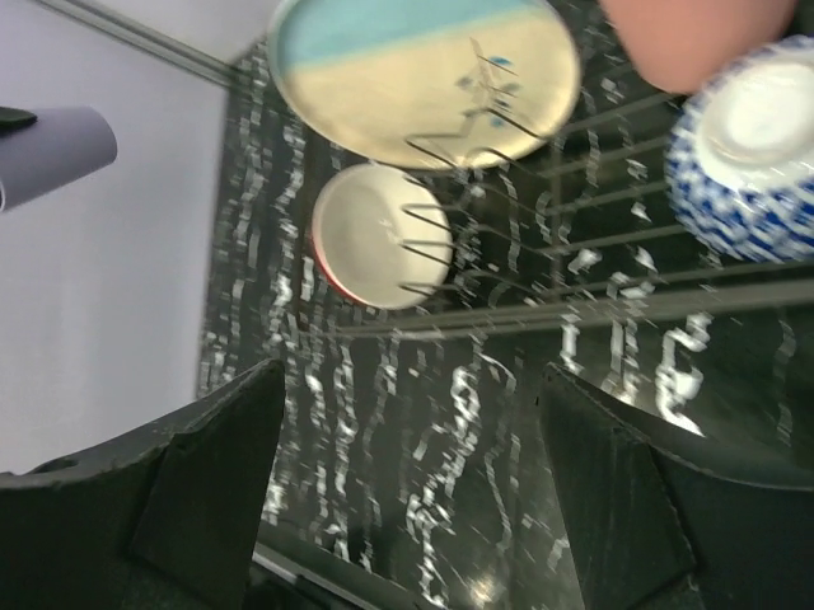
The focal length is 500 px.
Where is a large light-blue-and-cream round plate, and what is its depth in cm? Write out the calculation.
Location: (377, 73)
Edges: (276, 84), (579, 84)
Apparent size = 579 - 276 = 303 px
Actual size: about 21.0 cm
Depth = focal length * actual size / apparent size = 500 * 21.0 / 303 = 34.7 cm
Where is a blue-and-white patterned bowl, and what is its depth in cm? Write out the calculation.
Location: (742, 142)
Edges: (739, 60), (739, 258)
Apparent size = 258 - 60 = 198 px
Actual size: about 10.1 cm
Depth = focal length * actual size / apparent size = 500 * 10.1 / 198 = 25.5 cm
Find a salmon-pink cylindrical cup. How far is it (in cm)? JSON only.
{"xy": [677, 41], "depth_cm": 26.5}
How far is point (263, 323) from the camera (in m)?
0.670
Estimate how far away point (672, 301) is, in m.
0.322
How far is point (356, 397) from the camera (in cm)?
52.4
